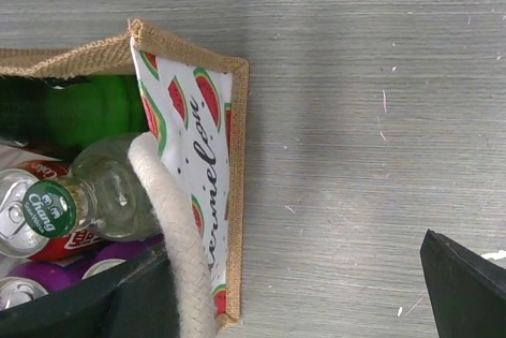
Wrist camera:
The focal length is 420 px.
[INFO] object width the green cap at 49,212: 2.4 cm
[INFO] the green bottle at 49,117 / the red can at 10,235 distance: 8.4 cm
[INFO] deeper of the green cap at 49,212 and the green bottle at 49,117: the green bottle
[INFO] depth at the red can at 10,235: 25.5 cm
